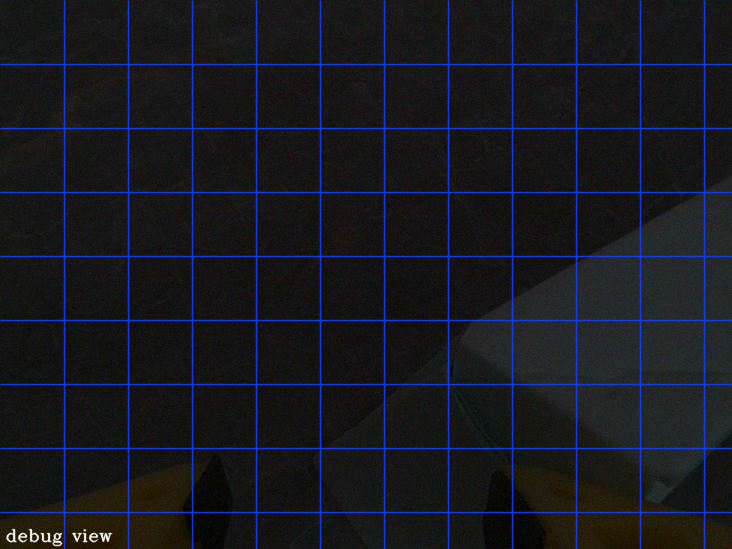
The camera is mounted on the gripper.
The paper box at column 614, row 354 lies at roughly 96 mm from the camera.
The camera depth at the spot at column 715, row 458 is 237 mm.
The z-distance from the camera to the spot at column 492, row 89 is 289 mm.
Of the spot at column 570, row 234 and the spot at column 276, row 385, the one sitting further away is the spot at column 570, row 234.
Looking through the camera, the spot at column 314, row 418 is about 188 mm away.
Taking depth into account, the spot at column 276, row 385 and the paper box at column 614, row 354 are 120 mm apart.
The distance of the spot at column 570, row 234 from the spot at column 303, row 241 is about 129 mm.
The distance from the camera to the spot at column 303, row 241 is 215 mm.
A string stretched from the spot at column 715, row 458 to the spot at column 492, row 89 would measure 198 mm.
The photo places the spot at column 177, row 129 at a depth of 218 mm.
